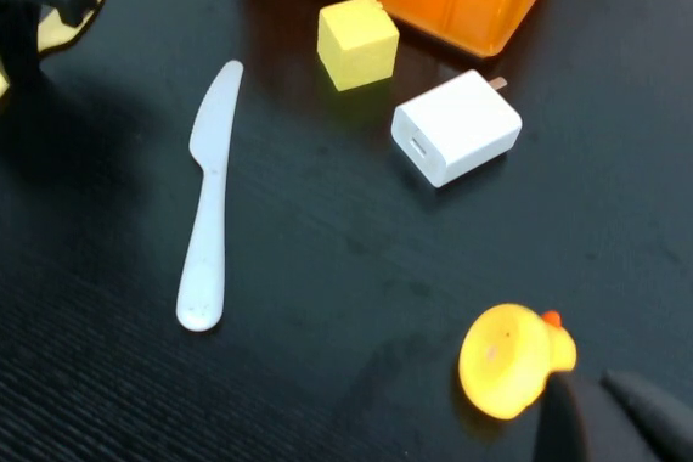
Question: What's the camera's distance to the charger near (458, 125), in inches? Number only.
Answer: 16.0

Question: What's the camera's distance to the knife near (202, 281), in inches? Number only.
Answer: 14.9

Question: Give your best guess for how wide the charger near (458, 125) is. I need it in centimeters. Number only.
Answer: 6.2

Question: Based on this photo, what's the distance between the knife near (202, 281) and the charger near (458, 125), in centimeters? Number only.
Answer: 16.3

